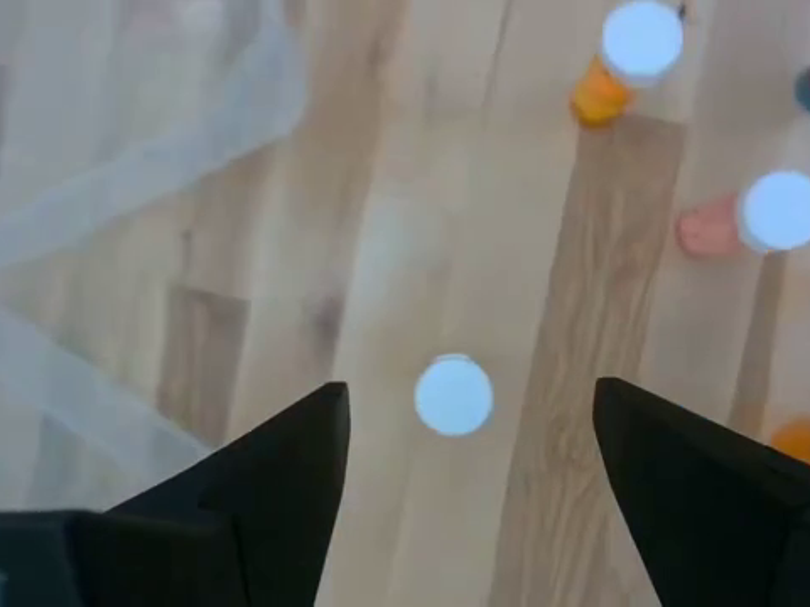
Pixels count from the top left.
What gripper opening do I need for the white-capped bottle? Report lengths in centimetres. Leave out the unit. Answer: 2.6
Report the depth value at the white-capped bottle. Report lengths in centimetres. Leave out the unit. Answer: 17.9
